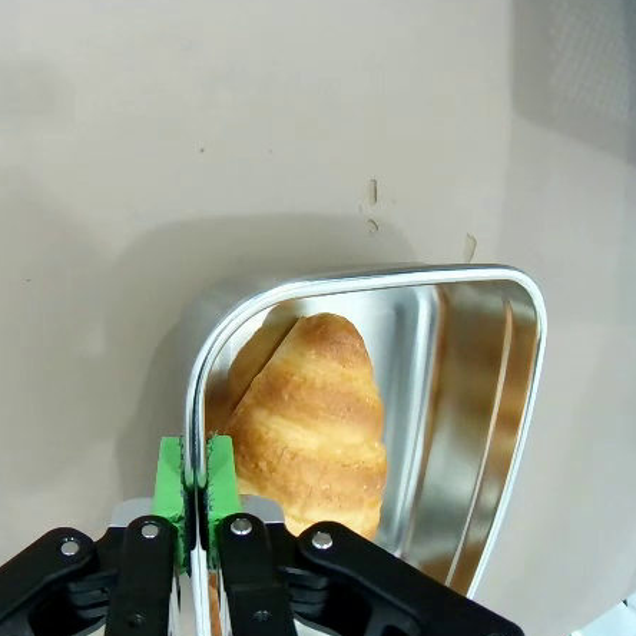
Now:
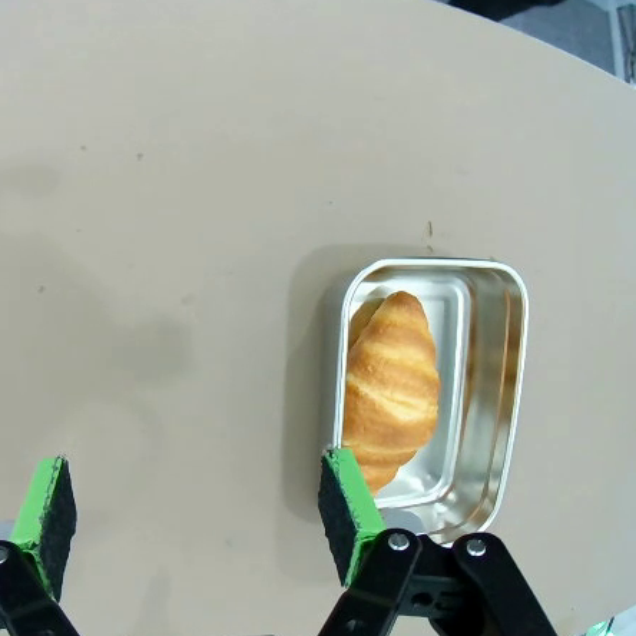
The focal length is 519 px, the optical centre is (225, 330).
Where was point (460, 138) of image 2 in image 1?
[431, 44]
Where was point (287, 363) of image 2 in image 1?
[130, 434]
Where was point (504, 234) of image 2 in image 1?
[496, 201]
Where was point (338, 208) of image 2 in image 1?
[210, 164]
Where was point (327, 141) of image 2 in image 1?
[189, 43]
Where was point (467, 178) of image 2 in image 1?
[442, 110]
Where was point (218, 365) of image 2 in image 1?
[16, 446]
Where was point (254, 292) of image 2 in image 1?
[60, 326]
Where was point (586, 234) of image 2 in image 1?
[603, 201]
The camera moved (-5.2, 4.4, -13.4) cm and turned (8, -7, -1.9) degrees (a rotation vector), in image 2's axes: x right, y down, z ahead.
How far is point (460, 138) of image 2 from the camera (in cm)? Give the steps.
Match in image 1: (431, 44)
Lens distortion: too large to triangulate
Depth ≈ 31.2 cm
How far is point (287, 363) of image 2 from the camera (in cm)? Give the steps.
Match in image 1: (130, 434)
Lens distortion: small
With the camera's turn undone = (130, 434) rotated by (-8, 7, 1.9) degrees = (187, 508)
Parallax in y = 508 - 363 = 145 px
Pixels from centre = 508 - 330 = 178 px
Depth = (focal length · move down - pixels from centre · move ahead) / parallax = (519 · 4.4 - 178 · (-13.4)) / 145 = (2283.6 - (-2385.2)) / 145 = 4668.8 / 145 = 32.2 cm
